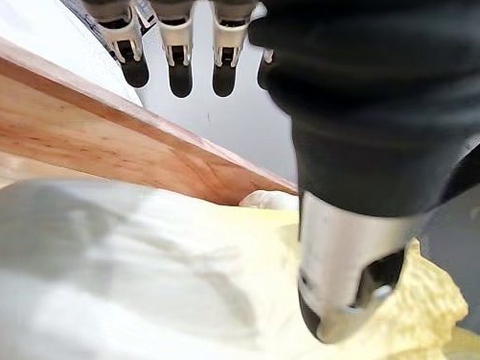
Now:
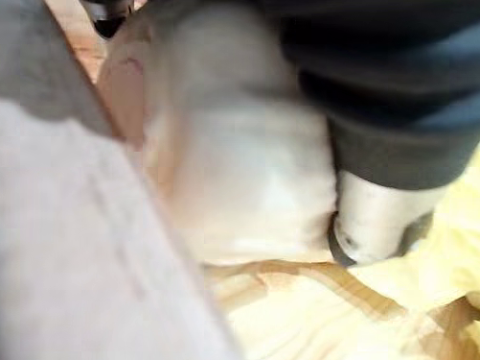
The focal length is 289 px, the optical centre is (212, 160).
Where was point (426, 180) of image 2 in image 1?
on the gripper
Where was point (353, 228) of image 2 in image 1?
on the gripper
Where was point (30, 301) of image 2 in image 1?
out of view
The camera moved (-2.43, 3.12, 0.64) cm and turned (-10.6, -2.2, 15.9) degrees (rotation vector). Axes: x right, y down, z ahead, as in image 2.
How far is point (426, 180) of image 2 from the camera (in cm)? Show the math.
In image 1: it moves with the camera, so can't triangulate
Depth ≈ 6.6 cm
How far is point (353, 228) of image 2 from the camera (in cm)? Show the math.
In image 1: it moves with the camera, so can't triangulate
Depth ≈ 7.8 cm
